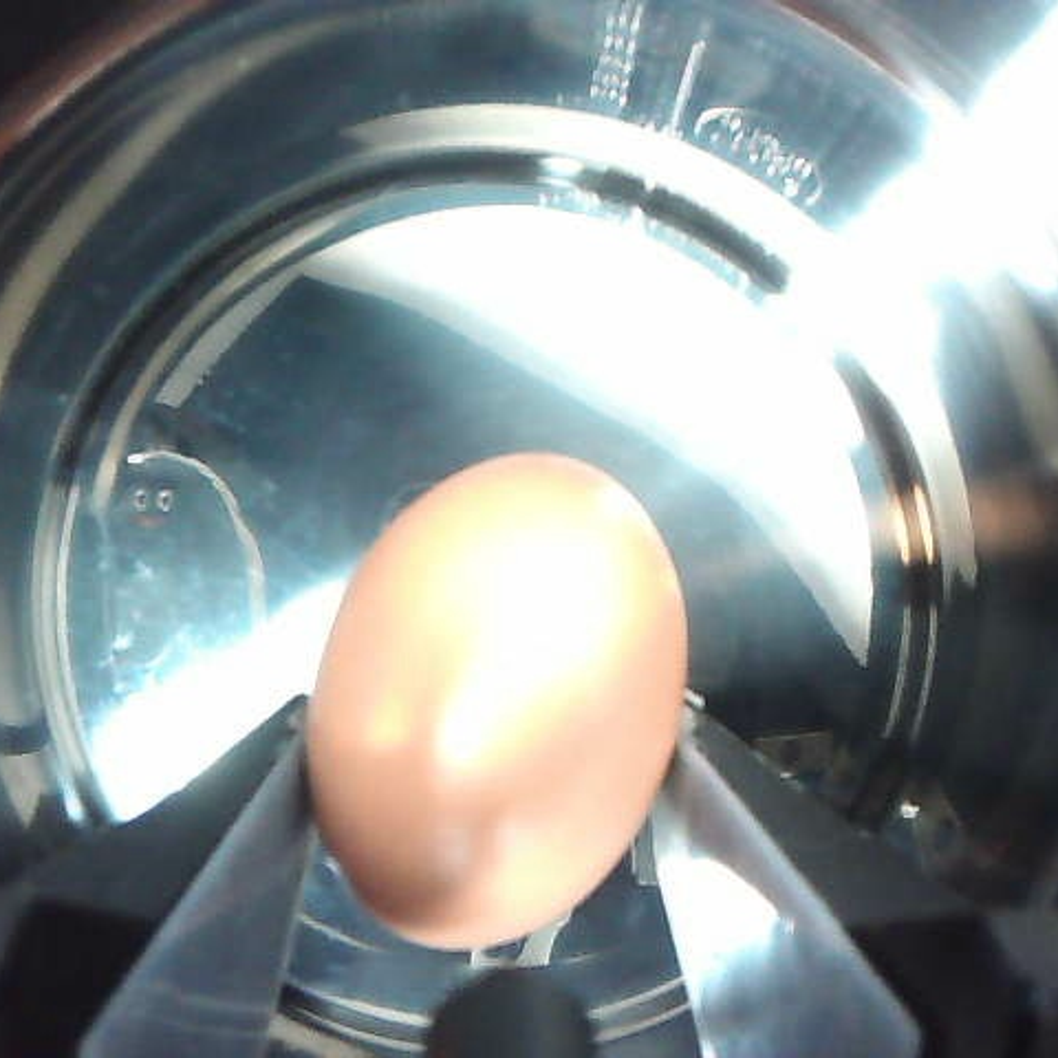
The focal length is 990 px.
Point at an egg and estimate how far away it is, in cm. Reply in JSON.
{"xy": [492, 721], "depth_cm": 9.7}
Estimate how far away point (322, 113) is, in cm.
14.9
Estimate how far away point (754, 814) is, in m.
0.098
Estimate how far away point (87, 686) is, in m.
0.173
